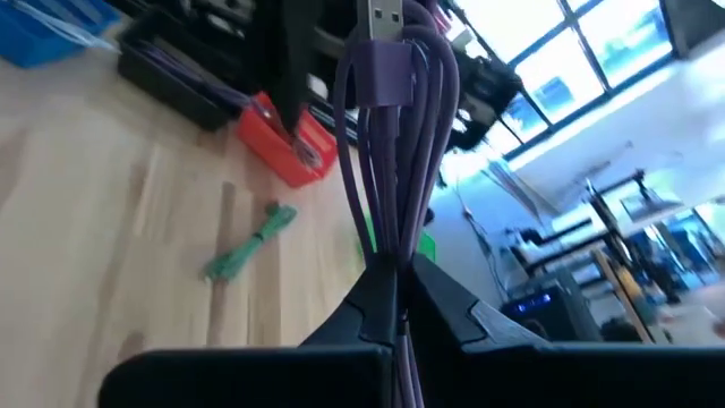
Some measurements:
distance from the metal plug seen at (381, 18) to the spot at (571, 261)? Answer in cm.
=> 379.9 centimeters
How far off is the metal plug seen at (381, 18) from whoever took this picture? Answer in cm.
=> 9.0 centimeters
In this picture, how far from the camera is the spot at (236, 209)? Answer in cm.
=> 48.0 centimeters
Depth reading at the spot at (512, 237)? Answer in cm.
=> 389.6 centimeters
